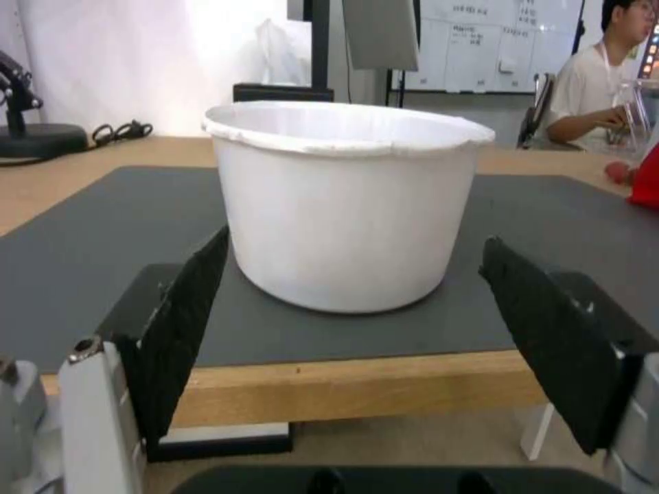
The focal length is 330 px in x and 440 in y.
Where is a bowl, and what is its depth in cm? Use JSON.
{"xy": [347, 206], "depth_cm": 21.3}
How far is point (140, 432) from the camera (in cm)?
8.1
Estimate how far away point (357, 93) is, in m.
2.92
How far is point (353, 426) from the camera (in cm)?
118.9
